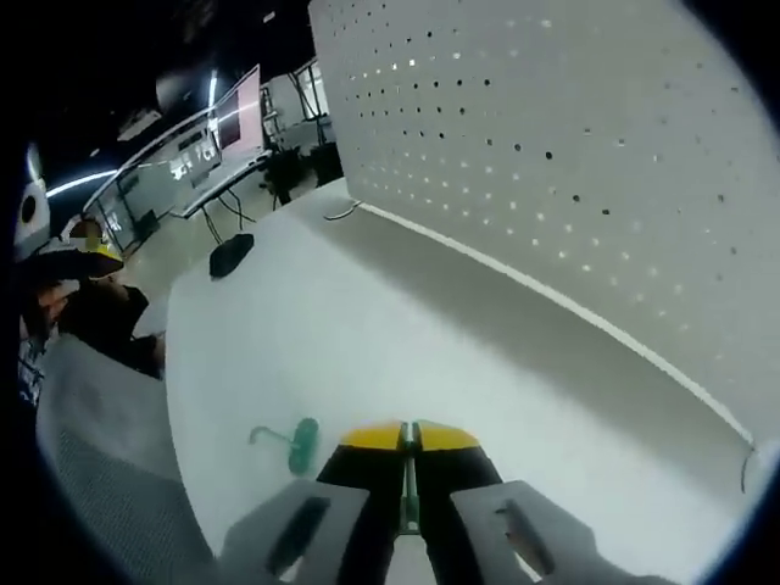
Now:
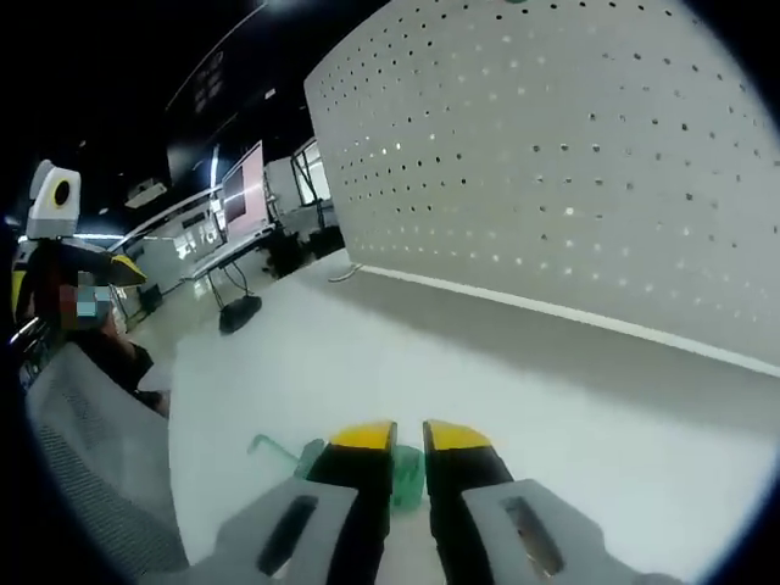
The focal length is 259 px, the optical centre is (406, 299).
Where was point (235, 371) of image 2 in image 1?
[228, 326]
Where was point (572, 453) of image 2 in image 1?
[539, 462]
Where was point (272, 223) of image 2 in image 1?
[267, 150]
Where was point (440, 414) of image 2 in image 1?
[427, 400]
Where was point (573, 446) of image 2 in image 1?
[542, 455]
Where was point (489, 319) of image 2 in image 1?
[489, 294]
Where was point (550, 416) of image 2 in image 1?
[529, 420]
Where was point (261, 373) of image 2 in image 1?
[254, 331]
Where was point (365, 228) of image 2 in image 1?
[366, 167]
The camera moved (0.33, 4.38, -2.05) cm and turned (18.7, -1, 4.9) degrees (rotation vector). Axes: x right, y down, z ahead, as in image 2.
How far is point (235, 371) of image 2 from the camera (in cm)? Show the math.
Same point in image 1: (228, 326)
Lens distortion: too large to triangulate
Estimated depth ≈ 25.1 cm
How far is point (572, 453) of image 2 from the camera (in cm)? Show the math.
Same point in image 1: (539, 462)
Lens distortion: too large to triangulate
Estimated depth ≈ 10.6 cm
